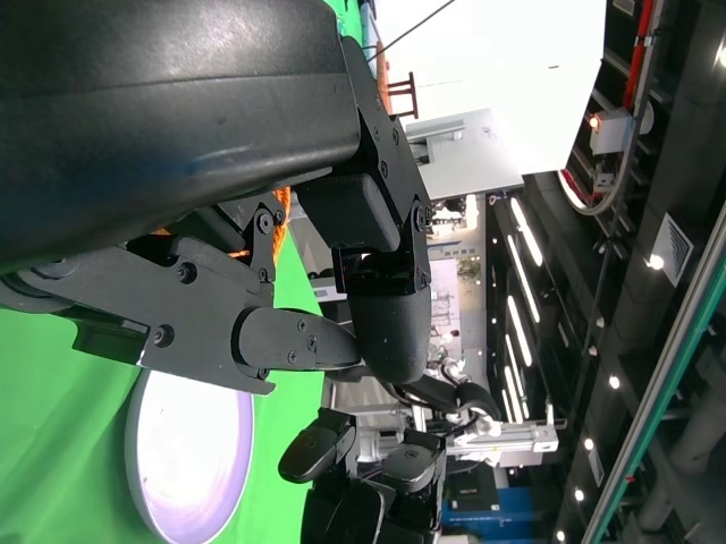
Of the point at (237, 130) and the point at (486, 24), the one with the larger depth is the point at (486, 24).
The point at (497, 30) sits 1.79 meters from the camera.
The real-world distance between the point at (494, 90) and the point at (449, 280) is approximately 3.59 meters.
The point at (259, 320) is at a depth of 0.11 meters.
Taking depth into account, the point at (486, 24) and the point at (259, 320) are 2.01 meters apart.
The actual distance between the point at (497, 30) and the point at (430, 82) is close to 0.33 meters.
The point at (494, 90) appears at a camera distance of 1.97 meters.
